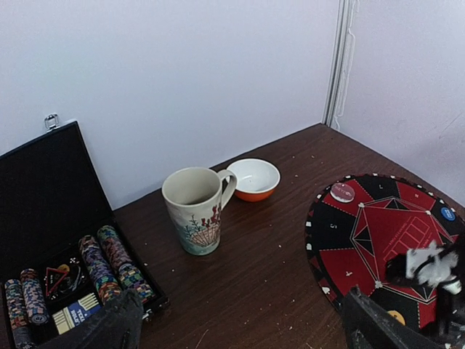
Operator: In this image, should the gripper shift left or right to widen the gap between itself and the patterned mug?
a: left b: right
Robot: b
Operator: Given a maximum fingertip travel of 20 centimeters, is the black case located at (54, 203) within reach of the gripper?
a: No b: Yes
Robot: a
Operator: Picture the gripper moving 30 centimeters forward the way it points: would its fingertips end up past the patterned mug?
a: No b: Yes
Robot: b
